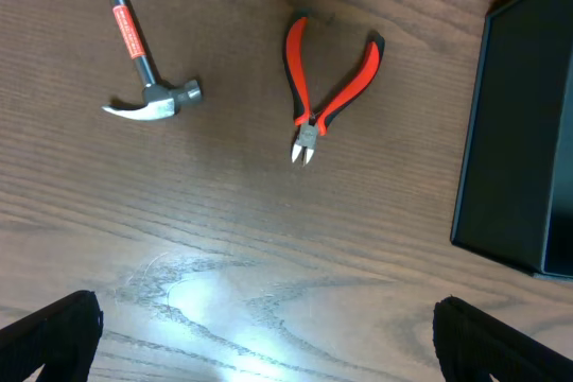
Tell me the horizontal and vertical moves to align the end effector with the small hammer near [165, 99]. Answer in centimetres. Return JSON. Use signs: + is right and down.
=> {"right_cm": -7.1, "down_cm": -2.6}
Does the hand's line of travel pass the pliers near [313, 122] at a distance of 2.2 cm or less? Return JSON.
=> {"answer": false}
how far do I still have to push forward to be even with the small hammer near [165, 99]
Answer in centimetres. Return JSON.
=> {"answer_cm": 16.5}
